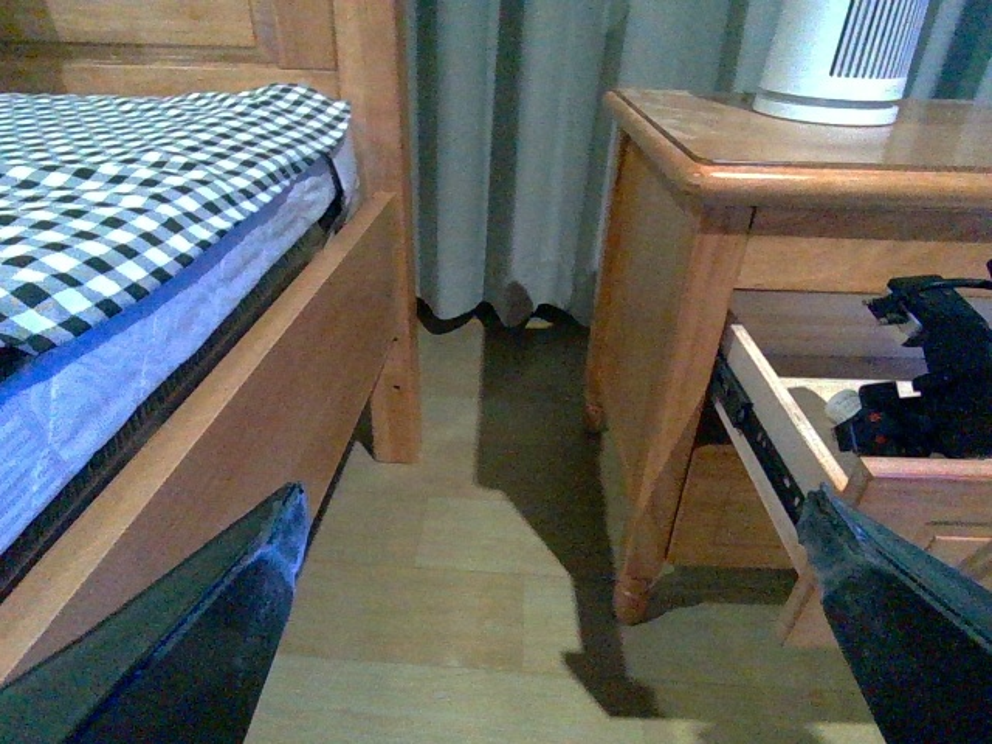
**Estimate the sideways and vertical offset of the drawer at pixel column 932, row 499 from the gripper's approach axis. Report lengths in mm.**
Right by 194 mm, down by 121 mm

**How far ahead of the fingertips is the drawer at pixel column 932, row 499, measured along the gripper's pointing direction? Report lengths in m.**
About 0.141 m

